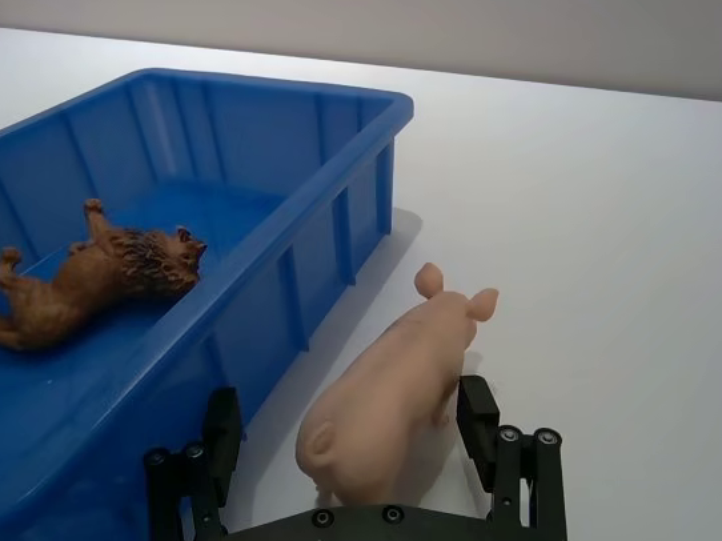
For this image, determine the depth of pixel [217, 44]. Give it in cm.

60.1 centimetres

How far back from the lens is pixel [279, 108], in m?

0.285 metres

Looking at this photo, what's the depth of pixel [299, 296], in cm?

19.4 centimetres

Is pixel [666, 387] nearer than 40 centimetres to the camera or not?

yes

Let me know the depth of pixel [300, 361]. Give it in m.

0.213 metres

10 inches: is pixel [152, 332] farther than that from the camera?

no

